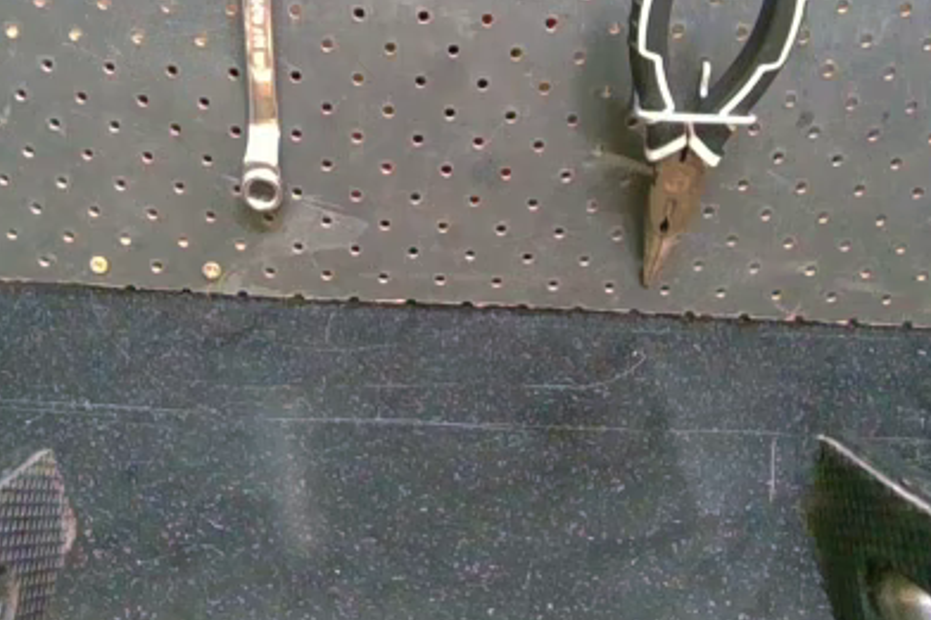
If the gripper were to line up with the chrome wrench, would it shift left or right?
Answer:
Left
